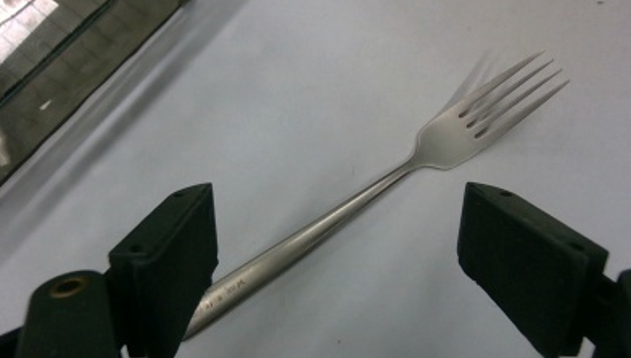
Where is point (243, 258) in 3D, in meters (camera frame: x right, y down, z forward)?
(-0.031, 0.034, 0.149)

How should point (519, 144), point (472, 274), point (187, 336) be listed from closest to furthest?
point (472, 274)
point (187, 336)
point (519, 144)

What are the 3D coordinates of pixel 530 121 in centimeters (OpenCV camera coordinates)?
(10.0, -2.7, 16.4)

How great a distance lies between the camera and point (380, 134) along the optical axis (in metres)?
0.161

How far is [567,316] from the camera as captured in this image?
66 mm

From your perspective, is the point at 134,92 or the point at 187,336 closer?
the point at 187,336

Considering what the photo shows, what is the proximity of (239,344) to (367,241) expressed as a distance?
0.069 meters

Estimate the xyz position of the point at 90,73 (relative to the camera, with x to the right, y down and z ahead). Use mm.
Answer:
(-98, -46, 149)

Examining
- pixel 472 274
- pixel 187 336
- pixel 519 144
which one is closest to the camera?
pixel 472 274

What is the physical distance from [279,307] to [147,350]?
8.4cm

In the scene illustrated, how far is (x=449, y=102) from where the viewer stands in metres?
0.166

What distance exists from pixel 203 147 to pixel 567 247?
13.8 cm

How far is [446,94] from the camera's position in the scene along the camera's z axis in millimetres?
166

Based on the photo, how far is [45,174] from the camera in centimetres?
15.4

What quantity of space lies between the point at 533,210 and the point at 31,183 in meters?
0.191

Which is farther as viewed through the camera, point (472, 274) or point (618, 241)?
point (618, 241)

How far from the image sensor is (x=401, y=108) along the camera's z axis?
0.164 m

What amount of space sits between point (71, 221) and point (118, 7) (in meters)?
0.093

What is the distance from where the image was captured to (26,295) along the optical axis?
14.4cm

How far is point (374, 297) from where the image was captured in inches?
5.81

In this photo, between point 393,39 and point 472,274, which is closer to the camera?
point 472,274

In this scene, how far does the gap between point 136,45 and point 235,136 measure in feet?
0.208

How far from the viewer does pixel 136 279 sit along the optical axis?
0.062 meters
